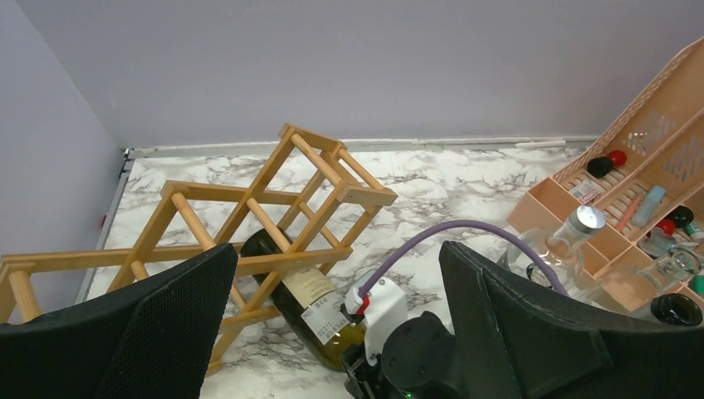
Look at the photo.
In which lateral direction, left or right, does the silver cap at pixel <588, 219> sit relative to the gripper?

Right.

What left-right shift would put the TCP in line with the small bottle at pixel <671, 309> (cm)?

Right by 26 cm.

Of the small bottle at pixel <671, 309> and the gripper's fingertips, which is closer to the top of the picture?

The gripper's fingertips.

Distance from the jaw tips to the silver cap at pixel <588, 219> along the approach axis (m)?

Around 0.16 m.

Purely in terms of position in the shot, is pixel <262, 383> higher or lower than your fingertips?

Lower.

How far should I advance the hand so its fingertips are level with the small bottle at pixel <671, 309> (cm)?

Around 3 cm.

